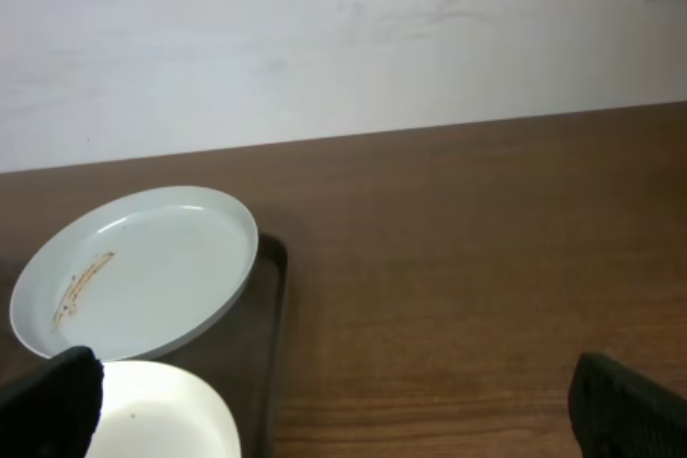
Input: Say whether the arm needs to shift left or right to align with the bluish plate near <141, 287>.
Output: From what I can see, left.
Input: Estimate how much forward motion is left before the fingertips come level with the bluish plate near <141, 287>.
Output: 0.251 m or so.
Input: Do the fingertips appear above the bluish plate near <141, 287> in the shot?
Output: No.
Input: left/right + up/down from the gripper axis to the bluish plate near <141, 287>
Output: It's 0.154 m left and 0.158 m down in the gripper's frame.
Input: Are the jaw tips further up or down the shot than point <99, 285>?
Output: The jaw tips are further down in the shot.
